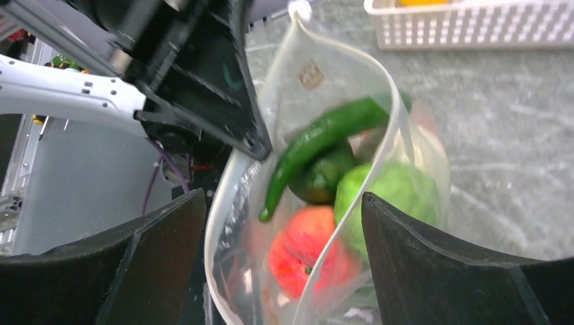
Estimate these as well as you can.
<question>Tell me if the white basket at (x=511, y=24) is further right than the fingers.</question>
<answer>Yes</answer>
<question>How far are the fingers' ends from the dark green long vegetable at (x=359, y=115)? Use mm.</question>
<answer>105 mm</answer>
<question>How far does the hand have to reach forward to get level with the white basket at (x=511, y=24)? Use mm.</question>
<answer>270 mm</answer>
